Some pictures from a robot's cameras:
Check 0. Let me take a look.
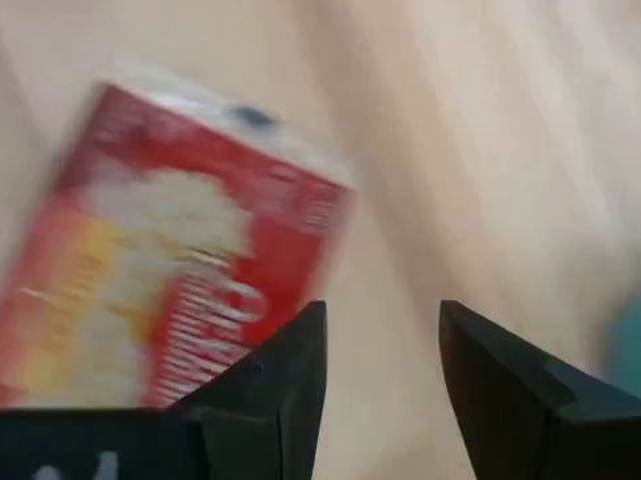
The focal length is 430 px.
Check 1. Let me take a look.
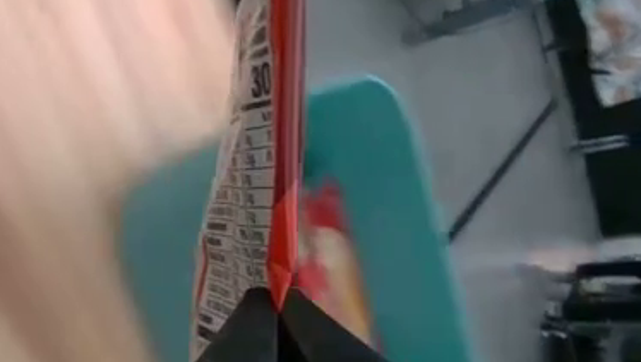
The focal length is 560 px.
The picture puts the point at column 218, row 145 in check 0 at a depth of 18 centimeters.
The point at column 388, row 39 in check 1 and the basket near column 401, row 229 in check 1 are 228 centimeters apart.
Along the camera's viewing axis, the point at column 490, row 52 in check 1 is 370 centimeters out.
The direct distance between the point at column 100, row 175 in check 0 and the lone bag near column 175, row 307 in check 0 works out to 6 centimeters.
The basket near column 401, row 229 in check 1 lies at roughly 40 centimeters from the camera.
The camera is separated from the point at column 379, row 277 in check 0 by 20 centimeters.
